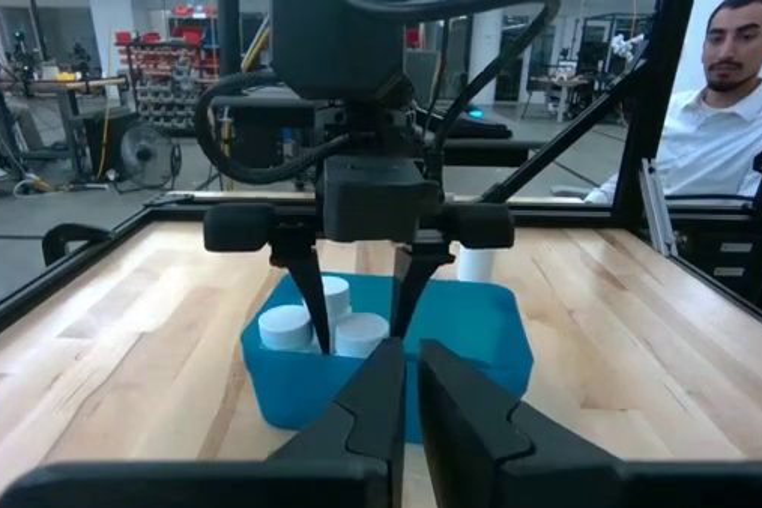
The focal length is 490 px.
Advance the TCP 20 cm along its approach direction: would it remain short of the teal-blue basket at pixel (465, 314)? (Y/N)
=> Y
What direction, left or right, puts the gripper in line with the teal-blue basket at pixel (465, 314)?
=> Right
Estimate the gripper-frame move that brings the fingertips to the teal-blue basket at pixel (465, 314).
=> Right 7.2 cm, down 11.8 cm, forward 28.5 cm
